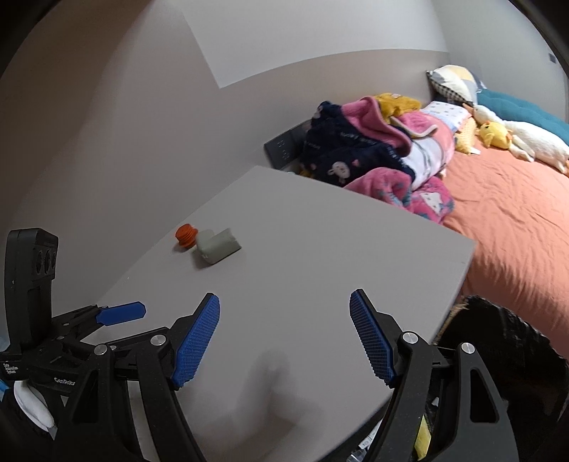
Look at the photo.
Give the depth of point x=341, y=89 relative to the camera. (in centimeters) 58.2 cm
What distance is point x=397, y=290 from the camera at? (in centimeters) 19.7 cm
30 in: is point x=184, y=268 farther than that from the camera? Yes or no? no
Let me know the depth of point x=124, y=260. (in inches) 15.8 in
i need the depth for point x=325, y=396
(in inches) 5.9 in
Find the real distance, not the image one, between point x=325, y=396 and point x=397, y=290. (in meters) 0.124 m
